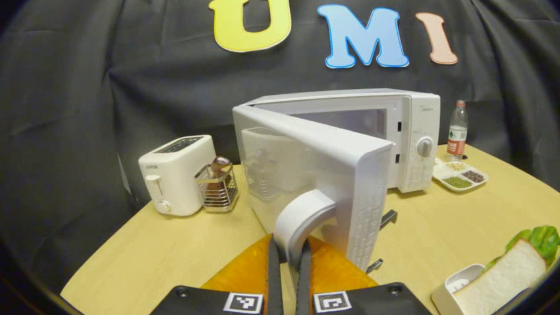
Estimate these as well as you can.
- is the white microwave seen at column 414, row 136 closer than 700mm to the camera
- Yes.
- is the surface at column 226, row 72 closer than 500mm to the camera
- No.
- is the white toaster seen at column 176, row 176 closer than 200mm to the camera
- No.
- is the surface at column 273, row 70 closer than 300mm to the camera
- No.
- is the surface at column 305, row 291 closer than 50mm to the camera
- No.
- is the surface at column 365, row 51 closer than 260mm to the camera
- No.
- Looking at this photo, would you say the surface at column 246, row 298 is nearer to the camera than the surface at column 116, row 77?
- Yes.
